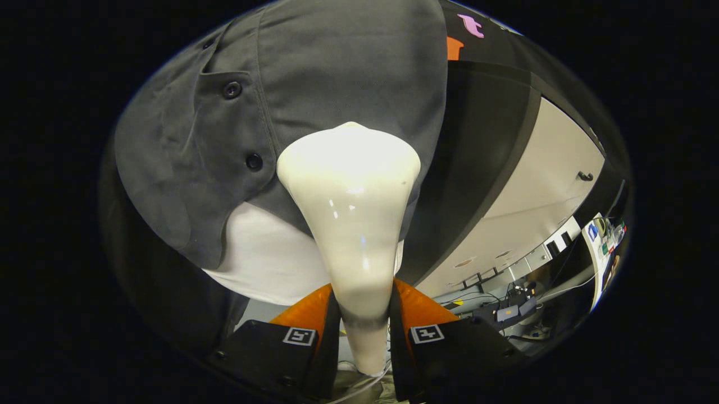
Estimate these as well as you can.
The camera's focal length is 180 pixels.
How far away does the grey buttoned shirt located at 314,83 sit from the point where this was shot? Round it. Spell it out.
Nine centimetres
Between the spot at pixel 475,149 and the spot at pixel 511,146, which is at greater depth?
The spot at pixel 475,149
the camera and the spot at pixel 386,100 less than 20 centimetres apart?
Yes
